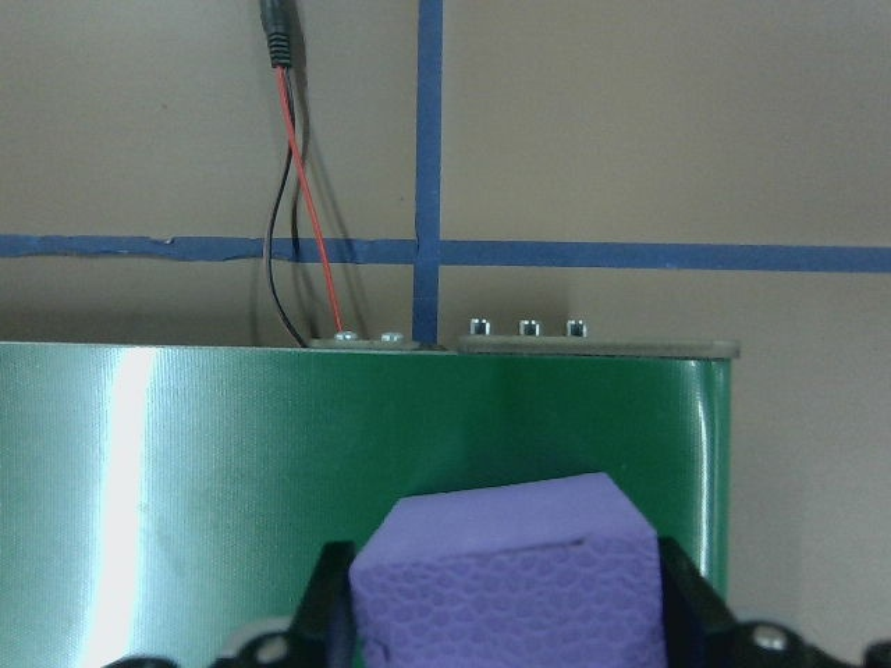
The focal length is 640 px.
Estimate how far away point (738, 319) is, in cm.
25.0
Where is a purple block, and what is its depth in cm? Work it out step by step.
Pixel: (533, 574)
Endpoints: (351, 570), (659, 570)
Apparent size = 659 - 351 = 308 px
Actual size: about 6.5 cm
Depth = focal length * actual size / apparent size = 640 * 6.5 / 308 = 13.5 cm
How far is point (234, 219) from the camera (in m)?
0.26
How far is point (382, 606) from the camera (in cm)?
13.7
